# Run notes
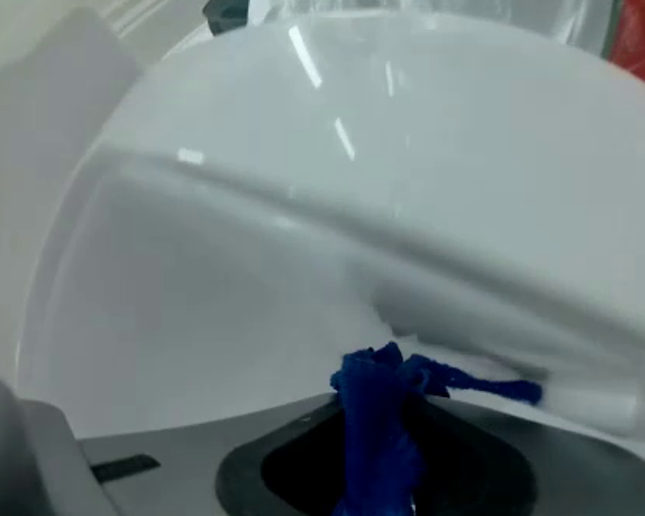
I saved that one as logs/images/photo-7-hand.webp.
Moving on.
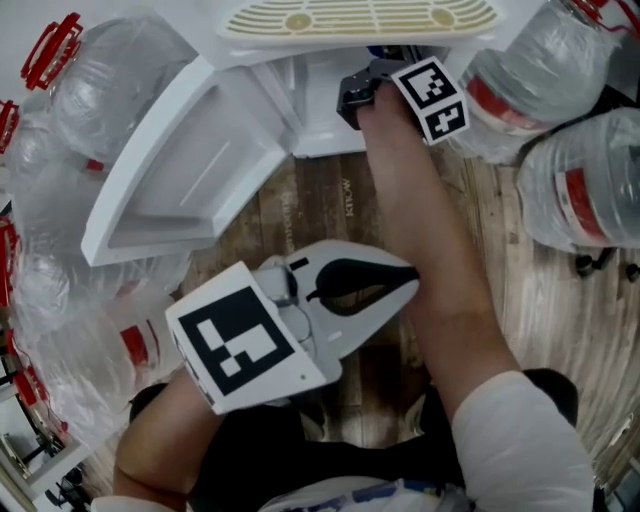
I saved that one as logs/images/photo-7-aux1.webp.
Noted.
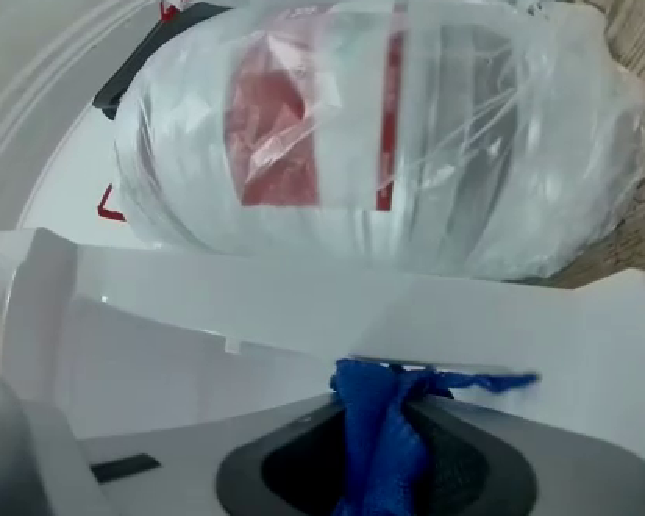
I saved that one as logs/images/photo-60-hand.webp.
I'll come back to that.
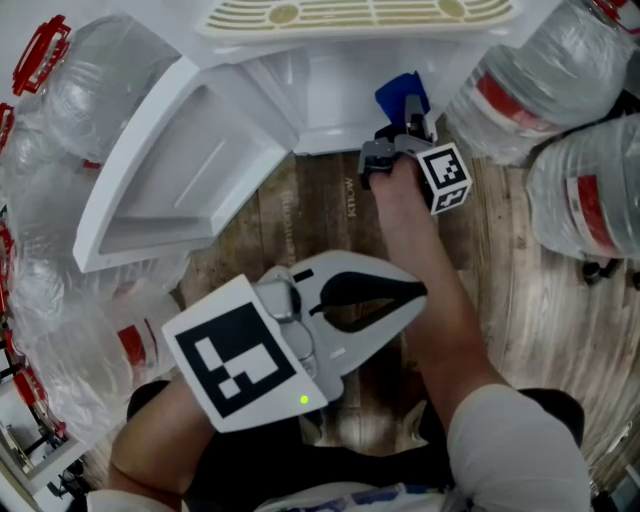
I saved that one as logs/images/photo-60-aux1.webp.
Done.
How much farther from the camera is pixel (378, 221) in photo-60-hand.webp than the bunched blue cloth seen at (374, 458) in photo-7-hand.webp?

7.1 centimeters

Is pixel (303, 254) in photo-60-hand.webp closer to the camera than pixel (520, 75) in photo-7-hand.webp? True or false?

false

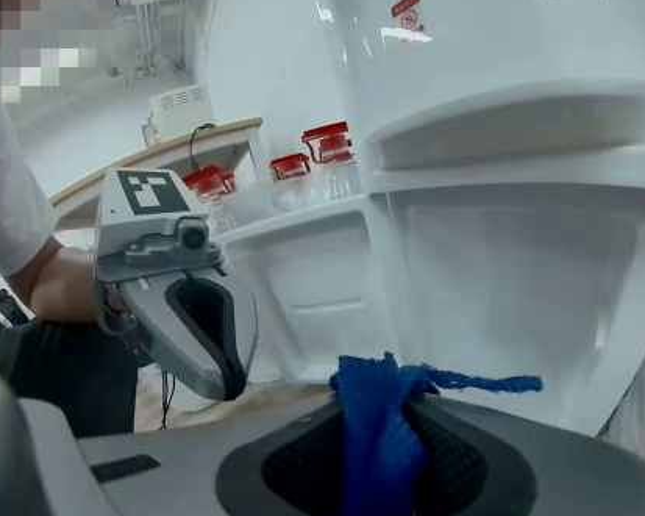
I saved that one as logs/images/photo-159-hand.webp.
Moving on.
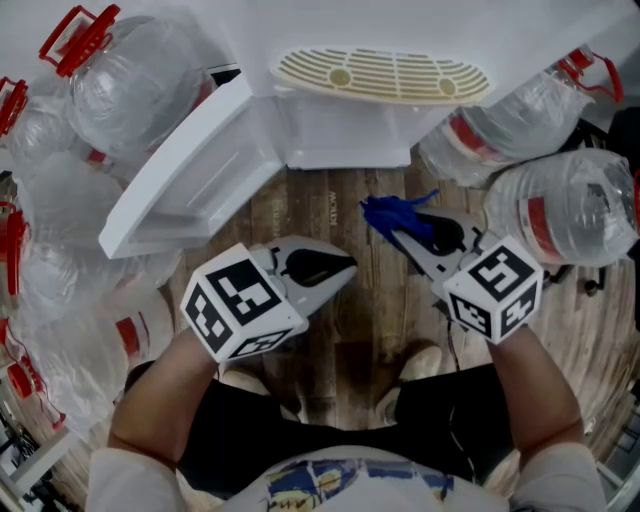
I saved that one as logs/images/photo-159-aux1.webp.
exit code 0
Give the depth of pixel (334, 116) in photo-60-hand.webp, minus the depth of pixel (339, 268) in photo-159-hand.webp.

-23.2 centimeters

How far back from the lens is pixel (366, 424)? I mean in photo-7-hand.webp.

7.9 centimeters

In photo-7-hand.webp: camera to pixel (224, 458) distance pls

5.3 centimeters

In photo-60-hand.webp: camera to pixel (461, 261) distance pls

15.0 centimeters

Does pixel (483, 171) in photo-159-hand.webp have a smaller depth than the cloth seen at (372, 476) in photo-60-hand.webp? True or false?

false

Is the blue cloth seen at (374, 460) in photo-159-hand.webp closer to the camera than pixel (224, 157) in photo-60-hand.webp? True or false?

true

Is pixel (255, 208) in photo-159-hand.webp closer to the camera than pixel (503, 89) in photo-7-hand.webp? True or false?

false

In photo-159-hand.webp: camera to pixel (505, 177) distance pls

12.5 centimeters

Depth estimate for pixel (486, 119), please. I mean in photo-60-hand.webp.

9.3 centimeters

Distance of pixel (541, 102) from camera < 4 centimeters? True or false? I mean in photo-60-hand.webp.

false

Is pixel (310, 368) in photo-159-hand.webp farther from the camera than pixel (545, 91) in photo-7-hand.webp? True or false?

true

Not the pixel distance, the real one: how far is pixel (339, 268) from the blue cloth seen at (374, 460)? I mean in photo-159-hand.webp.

28.4 centimeters

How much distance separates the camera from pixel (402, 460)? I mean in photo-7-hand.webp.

6.9 centimeters

